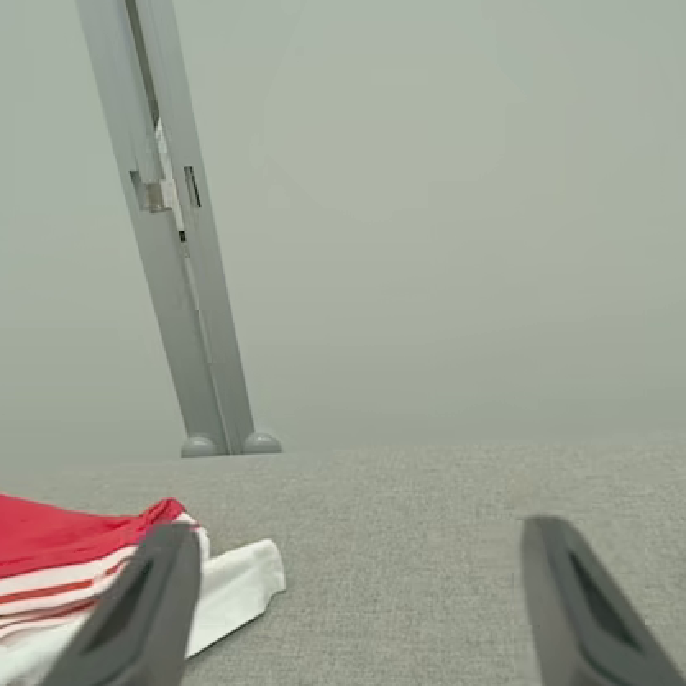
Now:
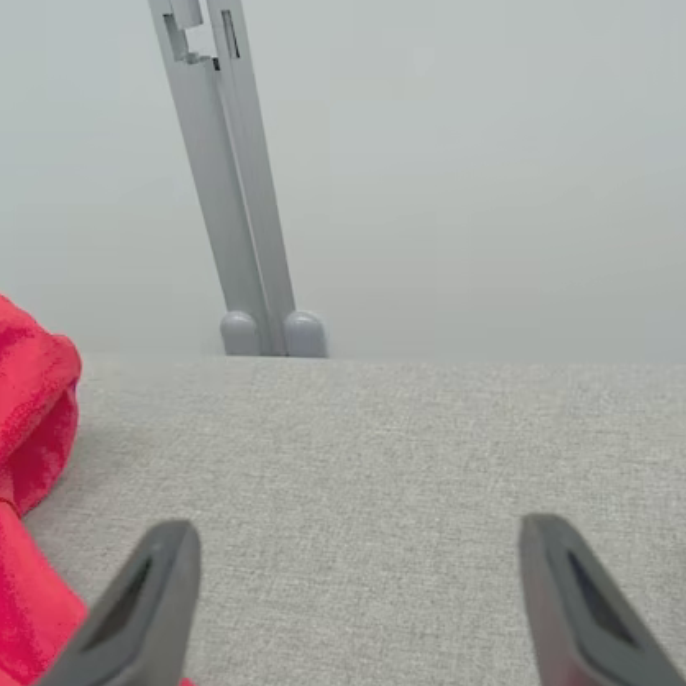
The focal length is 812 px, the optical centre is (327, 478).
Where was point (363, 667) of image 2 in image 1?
[430, 674]
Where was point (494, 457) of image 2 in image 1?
[500, 503]
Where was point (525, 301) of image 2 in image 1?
[470, 409]
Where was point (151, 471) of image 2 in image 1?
hidden
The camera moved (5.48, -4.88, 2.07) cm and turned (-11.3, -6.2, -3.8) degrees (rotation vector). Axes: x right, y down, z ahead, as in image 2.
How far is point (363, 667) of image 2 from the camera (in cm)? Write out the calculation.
Match in image 1: (430, 674)
Lens distortion: small
Without the rotation = (430, 674) rotated by (11.3, 6.2, 3.8) degrees = (509, 521)
Shift in x = 509 - 363 = 146 px
Pixels from centre = 509 - 327 = 182 px
Depth = (focal length * move right - pixels from centre * move ahead) / shift = (812 * 5.48 - 182 * 2.07) / 146 = (4449.76 - 376.74) / 146 = 4073.02 / 146 = 27.9 cm
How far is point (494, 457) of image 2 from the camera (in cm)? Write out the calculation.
Match in image 1: (500, 503)
Lens distortion: small
Without the rotation = (500, 503) rotated by (11.3, 6.2, 3.8) degrees = (601, 355)
Shift in x = 601 - 494 = 107 px
Pixels from centre = 601 - 327 = 274 px
Depth = (focal length * move right - pixels from centre * move ahead) / shift = (812 * 5.48 - 274 * 2.07) / 107 = (4449.76 - 567.18) / 107 = 3882.58 / 107 = 36.3 cm
